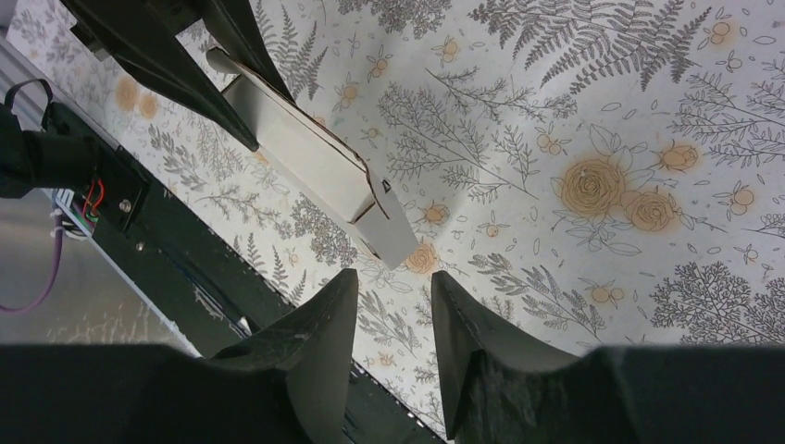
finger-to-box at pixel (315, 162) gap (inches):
3.3
